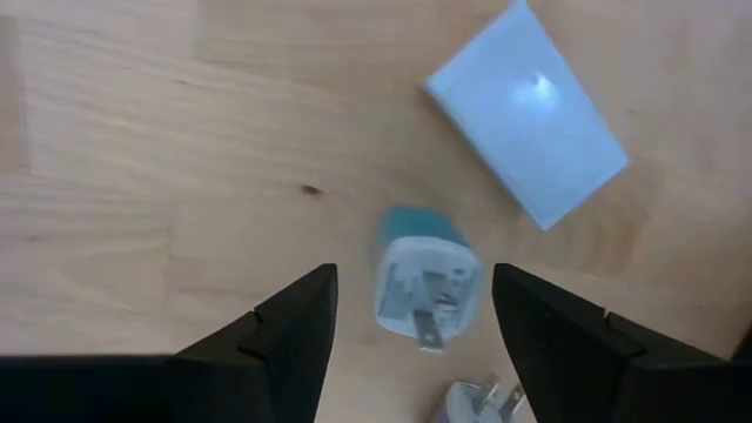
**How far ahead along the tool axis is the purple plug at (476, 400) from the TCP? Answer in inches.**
1.5 in

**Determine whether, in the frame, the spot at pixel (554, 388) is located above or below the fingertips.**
Below

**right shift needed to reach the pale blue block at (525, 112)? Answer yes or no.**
Yes

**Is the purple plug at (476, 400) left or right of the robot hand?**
Right

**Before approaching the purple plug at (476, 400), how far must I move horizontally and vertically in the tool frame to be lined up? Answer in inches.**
Right by 1.4 in; down by 3.4 in

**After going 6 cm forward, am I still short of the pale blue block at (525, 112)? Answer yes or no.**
No

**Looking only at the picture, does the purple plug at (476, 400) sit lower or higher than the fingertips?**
Lower

